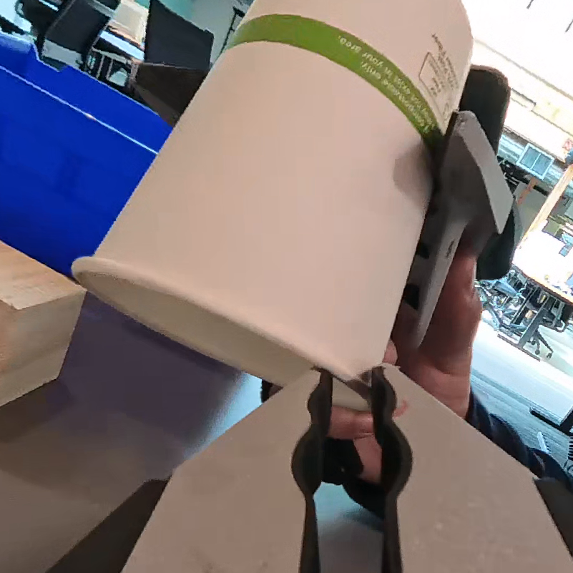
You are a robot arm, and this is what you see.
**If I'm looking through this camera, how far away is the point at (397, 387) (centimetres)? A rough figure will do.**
12 cm

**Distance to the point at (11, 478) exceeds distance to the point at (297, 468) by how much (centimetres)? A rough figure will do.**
12 cm

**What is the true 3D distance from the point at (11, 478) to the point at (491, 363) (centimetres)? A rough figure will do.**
481 cm

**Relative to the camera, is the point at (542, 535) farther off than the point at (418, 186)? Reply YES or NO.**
NO

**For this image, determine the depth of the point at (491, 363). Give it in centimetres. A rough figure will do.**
462 cm

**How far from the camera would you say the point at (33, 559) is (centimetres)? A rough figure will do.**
19 cm

